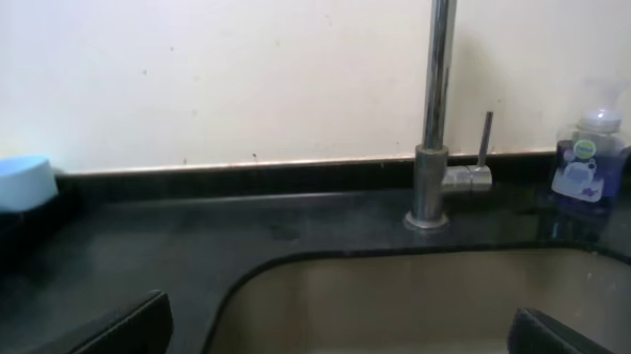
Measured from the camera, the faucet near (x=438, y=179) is 38.3 cm away.
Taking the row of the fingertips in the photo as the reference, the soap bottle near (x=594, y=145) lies above it.
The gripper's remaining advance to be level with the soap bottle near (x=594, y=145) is 31.3 cm.
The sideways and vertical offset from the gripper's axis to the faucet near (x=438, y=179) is 10.2 cm right and 9.0 cm down.
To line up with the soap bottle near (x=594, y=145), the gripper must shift right.
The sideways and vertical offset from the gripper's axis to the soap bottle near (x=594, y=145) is 28.5 cm right and 6.2 cm down.
